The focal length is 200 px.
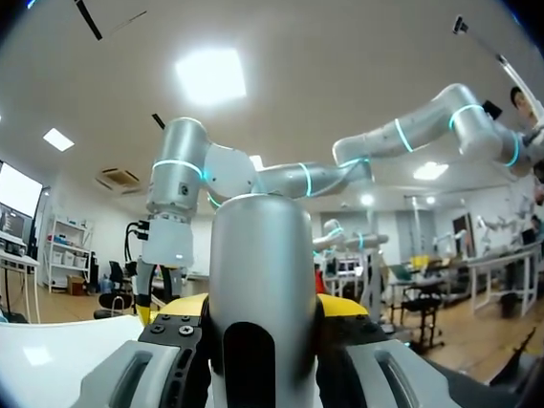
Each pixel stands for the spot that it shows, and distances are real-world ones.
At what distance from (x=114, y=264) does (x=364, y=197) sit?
6506 mm

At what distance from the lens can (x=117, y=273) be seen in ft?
12.55

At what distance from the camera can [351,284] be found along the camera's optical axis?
4.35m

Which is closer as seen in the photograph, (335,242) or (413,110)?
(335,242)

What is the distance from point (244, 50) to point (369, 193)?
153.38 inches

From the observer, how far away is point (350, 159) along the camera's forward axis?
1.781ft

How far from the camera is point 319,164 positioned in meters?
0.53

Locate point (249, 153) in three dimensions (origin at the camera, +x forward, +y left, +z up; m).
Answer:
(2.990, 0.344, 0.769)

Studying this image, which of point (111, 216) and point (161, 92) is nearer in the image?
point (161, 92)

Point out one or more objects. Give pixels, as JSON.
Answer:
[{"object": "probe", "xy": [263, 290]}]

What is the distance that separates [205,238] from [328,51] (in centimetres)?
502.4

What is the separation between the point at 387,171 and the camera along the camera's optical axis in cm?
336.7

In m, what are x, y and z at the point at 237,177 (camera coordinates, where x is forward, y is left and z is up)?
(0.384, 0.066, 0.052)

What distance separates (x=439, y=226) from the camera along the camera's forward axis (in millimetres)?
3867

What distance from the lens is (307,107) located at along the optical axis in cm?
213.2

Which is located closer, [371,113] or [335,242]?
[335,242]

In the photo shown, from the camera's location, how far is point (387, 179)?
3.61 meters

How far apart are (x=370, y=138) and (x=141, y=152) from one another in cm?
328.1
